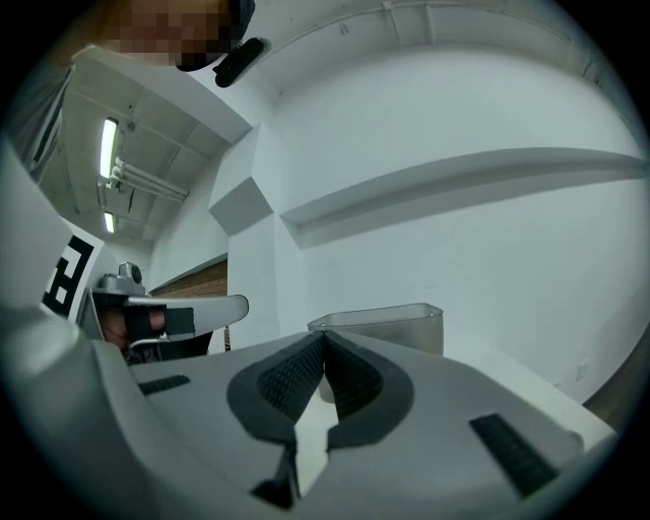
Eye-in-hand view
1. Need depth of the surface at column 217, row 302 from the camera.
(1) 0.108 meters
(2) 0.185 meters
1
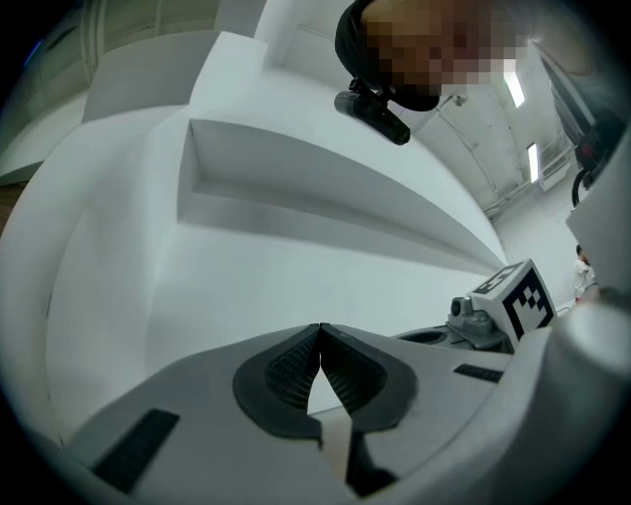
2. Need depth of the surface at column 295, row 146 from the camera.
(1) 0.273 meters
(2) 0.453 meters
1
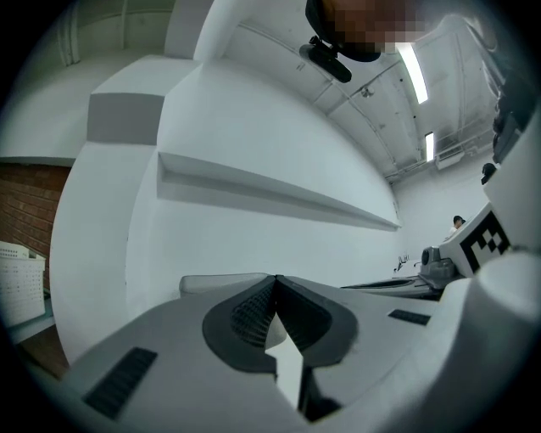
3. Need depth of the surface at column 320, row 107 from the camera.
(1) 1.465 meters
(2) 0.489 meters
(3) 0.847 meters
1
